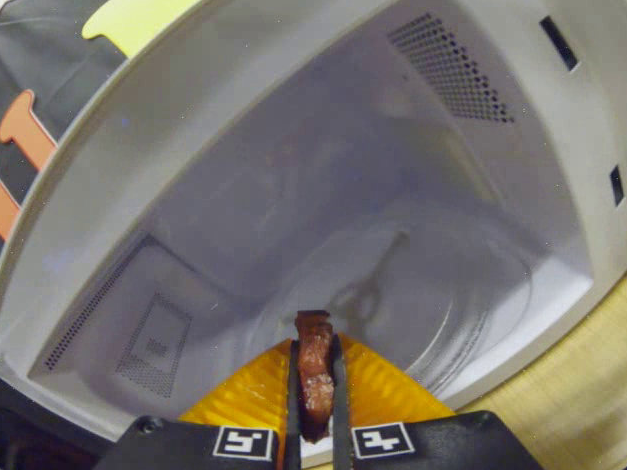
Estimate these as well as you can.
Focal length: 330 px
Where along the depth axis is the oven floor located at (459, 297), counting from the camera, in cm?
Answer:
19.8 cm.
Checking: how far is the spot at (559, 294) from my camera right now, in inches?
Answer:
5.7 in.
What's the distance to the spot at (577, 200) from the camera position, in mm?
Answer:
104 mm.
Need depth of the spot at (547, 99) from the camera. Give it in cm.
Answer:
8.0 cm.
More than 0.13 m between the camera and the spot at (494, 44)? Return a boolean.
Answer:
False
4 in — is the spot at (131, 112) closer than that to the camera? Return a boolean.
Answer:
True
